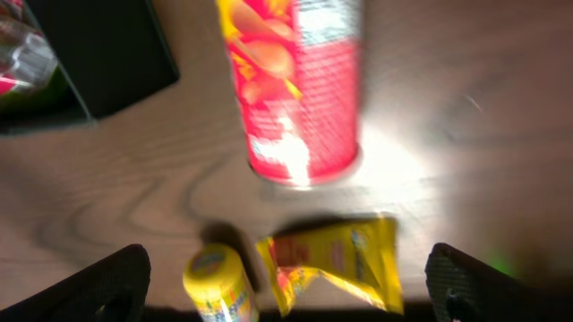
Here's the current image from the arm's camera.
In the camera image, with column numbers increasing leftward, does the yellow bottle @ (219, 286) have a larger or smaller column number than the gripper?
[a] smaller [b] larger
-> [b]
If you sort the yellow packet @ (336, 263) and the yellow bottle @ (219, 286) by negative x ascending, which is at index 0, the yellow bottle @ (219, 286) or the yellow packet @ (336, 263)?
[a] the yellow bottle [b] the yellow packet
-> [b]
